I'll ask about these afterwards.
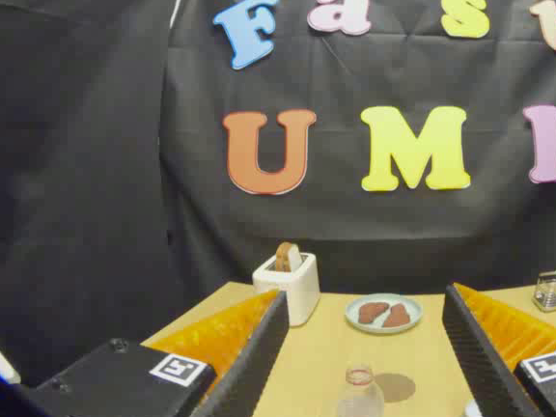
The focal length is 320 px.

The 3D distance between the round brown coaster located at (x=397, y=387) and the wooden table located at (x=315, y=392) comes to 14.7cm.
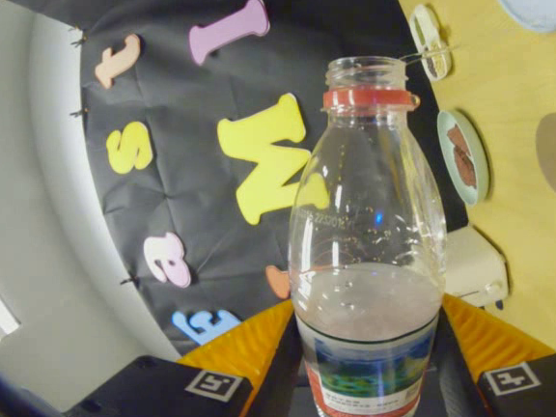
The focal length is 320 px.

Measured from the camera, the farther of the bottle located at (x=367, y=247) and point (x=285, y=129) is point (x=285, y=129).
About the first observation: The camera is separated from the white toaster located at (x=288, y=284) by 72.4cm.
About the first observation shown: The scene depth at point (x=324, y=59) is 96.3cm.
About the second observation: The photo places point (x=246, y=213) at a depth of 98.9cm.
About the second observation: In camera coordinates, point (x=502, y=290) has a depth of 46.9cm.
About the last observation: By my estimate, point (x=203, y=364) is 9.6cm from the camera.
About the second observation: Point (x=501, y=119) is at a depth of 34.8cm.
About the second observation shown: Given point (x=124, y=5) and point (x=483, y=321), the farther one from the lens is point (x=124, y=5).
